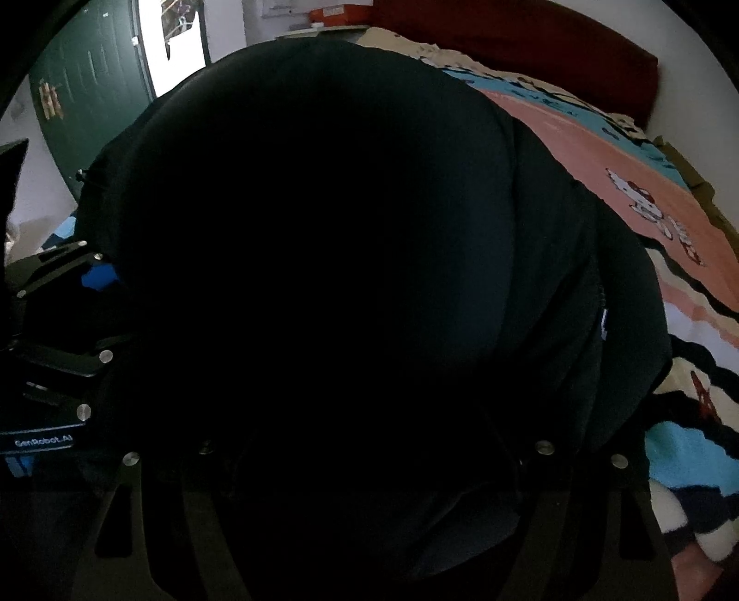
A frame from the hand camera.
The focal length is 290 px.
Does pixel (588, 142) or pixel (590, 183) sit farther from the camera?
pixel (588, 142)
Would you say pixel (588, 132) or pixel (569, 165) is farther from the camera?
pixel (588, 132)
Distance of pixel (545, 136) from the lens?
0.419 m
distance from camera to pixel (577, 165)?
0.362 m
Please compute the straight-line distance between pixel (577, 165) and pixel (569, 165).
0.028 m
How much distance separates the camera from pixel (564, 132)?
0.462 m
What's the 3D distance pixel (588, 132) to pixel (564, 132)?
0.197 m
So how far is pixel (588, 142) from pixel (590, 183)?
0.319 m
